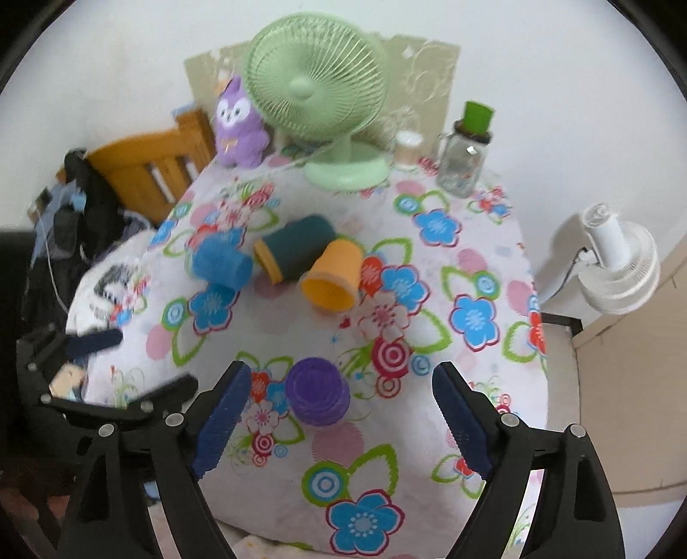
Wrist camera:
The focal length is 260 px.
Prompt: please estimate depth for the surface at (425, 185)
Report lengths in centimeters. Number only.
Response: 47.7

Prompt: what depth is the surface at (196, 410) at
Report lengths in centimeters. Number only.
Response: 7.5

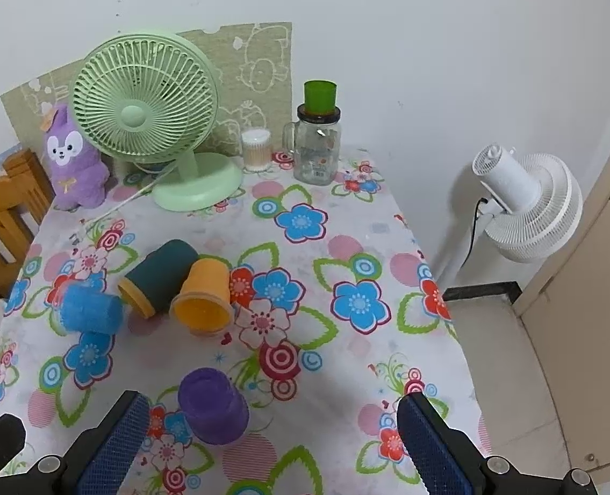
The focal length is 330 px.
Prompt: please estimate depth for the surface at (380, 187)
Report lengths in centimeters. Number only.
Response: 61.8

Prompt: what depth is the surface at (414, 241) at
Report lengths in centimeters. Number only.
Response: 52.3

